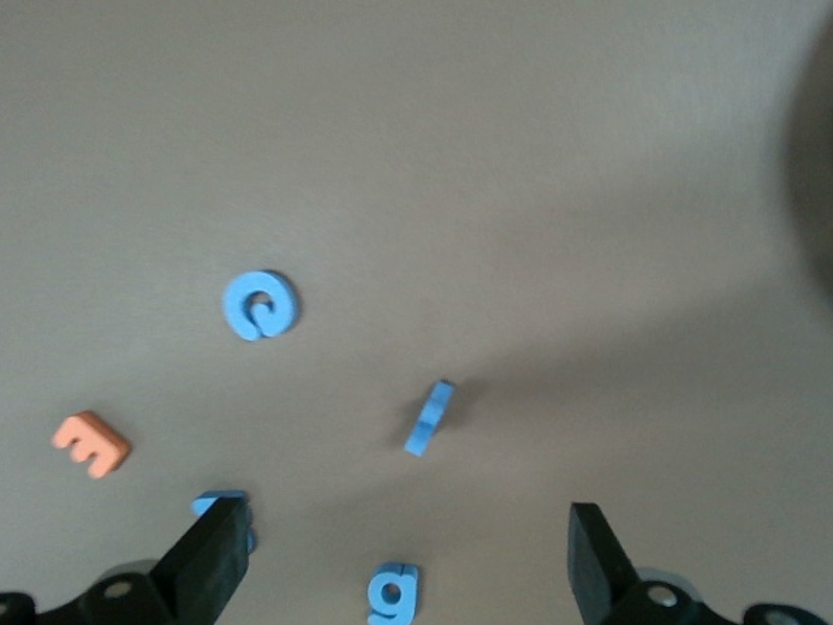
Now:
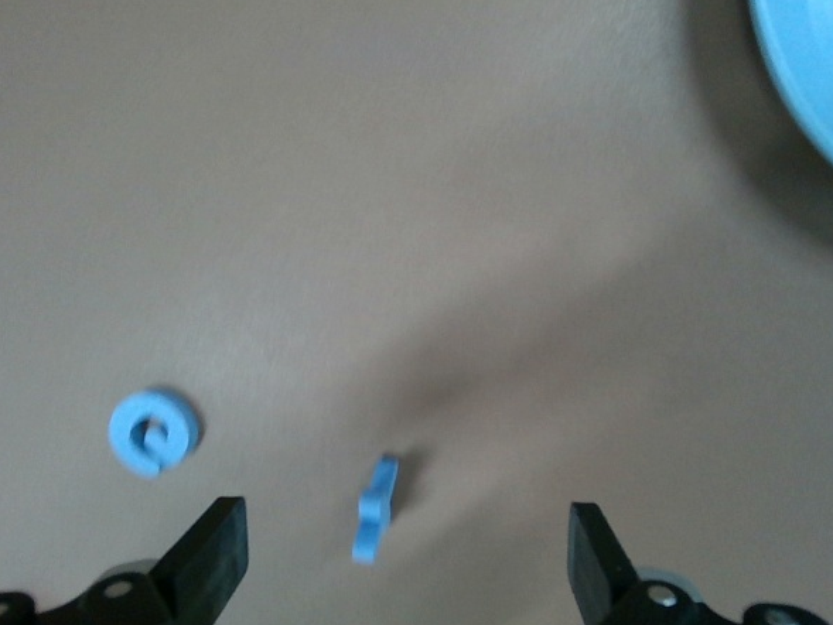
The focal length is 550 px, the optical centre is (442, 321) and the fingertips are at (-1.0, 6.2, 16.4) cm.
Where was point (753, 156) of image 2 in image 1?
[820, 252]
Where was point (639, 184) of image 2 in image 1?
[720, 252]
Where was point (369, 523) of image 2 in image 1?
[427, 425]
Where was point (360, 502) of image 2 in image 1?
[426, 406]
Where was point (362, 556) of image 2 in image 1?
[413, 449]
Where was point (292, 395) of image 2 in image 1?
[382, 310]
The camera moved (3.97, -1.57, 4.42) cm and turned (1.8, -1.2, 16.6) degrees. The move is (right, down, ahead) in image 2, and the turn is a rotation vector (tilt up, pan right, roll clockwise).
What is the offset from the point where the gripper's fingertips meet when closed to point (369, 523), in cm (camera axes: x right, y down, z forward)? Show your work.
Match in image 1: (427, 425)
Lens distortion: small
With the camera's turn undone = (427, 425) rotated by (-1.8, 1.2, -16.6) degrees = (471, 441)
Shift in x = 471 - 369 = 102 px
Pixels from centre = 471 - 442 = 29 px
Depth = (focal length * move right - pixels from centre * move ahead) / shift = (550 * 3.97 - 29 * 4.42) / 102 = (2183.5 - 128.18) / 102 = 2055.32 / 102 = 20.2 cm
Right of the camera = (x - centre x) * depth / focal length = (369 - 442) * 20.2 / 550 = -2.7 cm
Down from the camera = (y - centre y) * depth / focal length = (523 - 321) * 20.2 / 550 = 7.4 cm
From the fingertips = (right, down, depth) - fingertips = (-2.7, 7.4, 20.2) - (-1.0, 6.2, 16.4) = (-1.7, 1.2, 3.8) cm
Would closing now pinch that exact spot? no
